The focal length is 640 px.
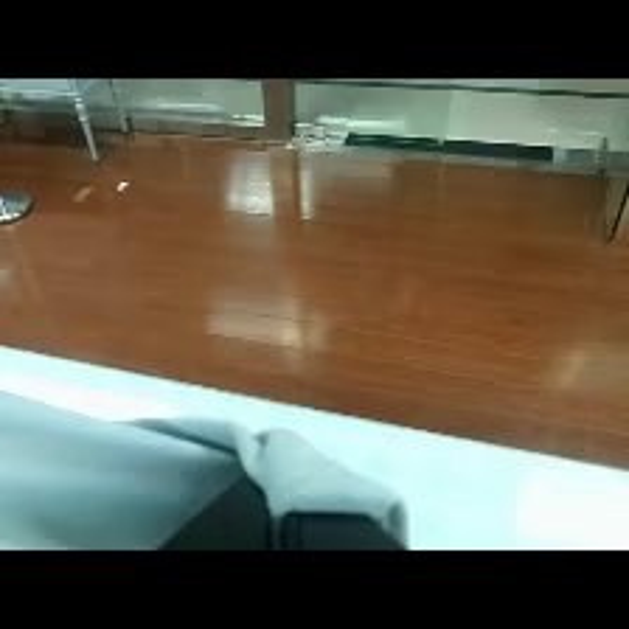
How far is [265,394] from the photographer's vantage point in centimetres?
94.0

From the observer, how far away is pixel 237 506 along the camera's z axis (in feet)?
0.501
